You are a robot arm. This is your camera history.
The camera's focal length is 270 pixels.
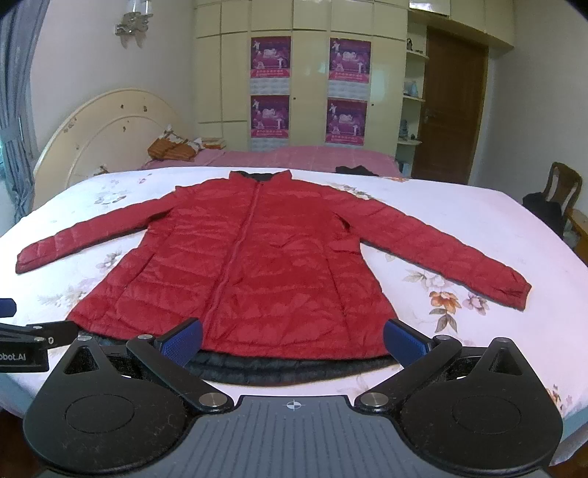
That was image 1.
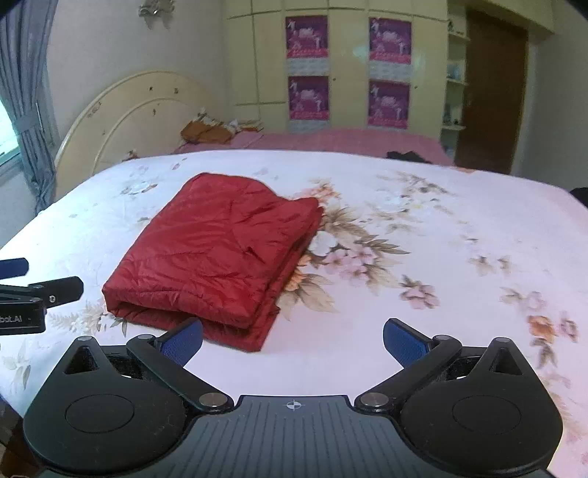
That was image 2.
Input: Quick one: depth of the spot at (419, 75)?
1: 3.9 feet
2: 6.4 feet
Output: 2
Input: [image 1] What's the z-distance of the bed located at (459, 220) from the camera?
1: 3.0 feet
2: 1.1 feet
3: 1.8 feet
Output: 3
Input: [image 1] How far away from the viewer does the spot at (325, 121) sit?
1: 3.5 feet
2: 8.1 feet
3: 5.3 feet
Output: 2
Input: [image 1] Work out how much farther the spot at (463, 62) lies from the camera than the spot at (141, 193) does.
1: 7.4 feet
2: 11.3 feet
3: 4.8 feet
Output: 3
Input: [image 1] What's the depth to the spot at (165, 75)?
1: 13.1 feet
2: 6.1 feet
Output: 2
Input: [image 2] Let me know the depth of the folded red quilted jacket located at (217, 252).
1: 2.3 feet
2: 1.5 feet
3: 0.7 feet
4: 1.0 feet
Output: 4
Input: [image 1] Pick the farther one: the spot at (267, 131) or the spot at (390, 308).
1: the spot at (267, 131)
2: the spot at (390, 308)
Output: 1
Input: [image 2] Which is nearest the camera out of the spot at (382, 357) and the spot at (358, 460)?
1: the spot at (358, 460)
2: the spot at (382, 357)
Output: 1
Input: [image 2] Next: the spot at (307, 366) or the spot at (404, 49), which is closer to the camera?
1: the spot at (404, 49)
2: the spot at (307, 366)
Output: 2
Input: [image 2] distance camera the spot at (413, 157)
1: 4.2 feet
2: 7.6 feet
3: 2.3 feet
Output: 1
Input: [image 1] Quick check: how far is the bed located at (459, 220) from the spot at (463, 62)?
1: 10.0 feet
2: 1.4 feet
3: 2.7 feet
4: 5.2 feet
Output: 1
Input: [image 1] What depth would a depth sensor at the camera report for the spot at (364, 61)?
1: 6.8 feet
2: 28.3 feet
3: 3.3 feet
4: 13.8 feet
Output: 1
